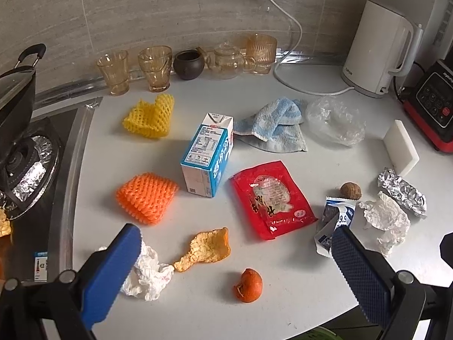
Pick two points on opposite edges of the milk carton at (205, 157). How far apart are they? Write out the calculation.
Actual span ≈ 12.2 cm
Edges: (192, 193), (221, 114)
Span in the image = √((221 - 192)² + (193 - 114)²) = 84 px
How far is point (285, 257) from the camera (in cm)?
27.3
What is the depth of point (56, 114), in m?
0.42
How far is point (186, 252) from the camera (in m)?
0.27
